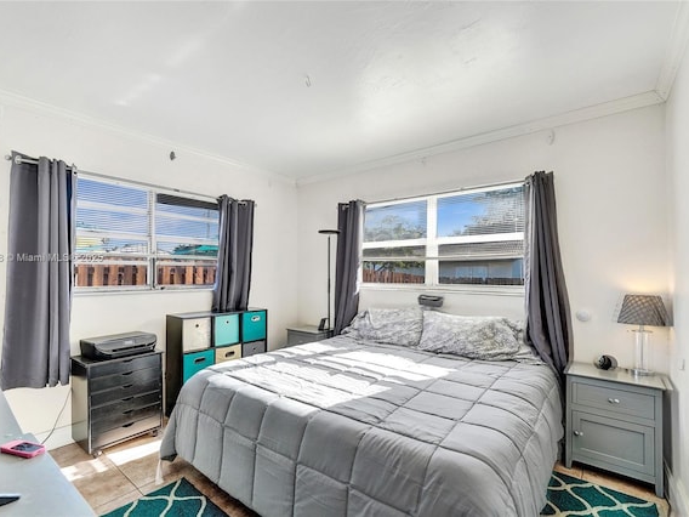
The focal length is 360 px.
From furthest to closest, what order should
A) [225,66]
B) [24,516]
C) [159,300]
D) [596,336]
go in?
[159,300] > [596,336] > [225,66] > [24,516]

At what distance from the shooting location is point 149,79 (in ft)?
7.70

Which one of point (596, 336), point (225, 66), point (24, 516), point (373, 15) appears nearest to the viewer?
point (24, 516)

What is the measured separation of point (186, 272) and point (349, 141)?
2.12 meters

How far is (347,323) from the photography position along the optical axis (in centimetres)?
406

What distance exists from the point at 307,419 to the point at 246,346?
222 centimetres

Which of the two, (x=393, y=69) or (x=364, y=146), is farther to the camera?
(x=364, y=146)

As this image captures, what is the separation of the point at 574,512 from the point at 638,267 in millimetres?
1716

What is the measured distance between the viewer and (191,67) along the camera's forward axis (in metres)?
2.21

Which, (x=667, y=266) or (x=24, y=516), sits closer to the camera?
(x=24, y=516)

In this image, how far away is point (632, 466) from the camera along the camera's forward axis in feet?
7.72

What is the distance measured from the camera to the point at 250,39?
6.44 feet

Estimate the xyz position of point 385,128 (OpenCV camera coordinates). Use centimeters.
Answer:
(36, -115, 319)

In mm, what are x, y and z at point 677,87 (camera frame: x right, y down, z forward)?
(2001, -1027, 2212)

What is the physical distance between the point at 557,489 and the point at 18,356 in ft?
12.3

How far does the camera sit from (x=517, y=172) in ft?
10.5

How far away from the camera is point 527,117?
2.98 m

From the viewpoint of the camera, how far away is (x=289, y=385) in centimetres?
219

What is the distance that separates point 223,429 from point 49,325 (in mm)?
1660

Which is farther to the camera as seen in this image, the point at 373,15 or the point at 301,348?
the point at 301,348

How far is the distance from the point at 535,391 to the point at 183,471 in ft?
7.69

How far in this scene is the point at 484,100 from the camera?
8.78 ft

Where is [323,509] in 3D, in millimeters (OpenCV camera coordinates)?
(-95, 1103, 1582)
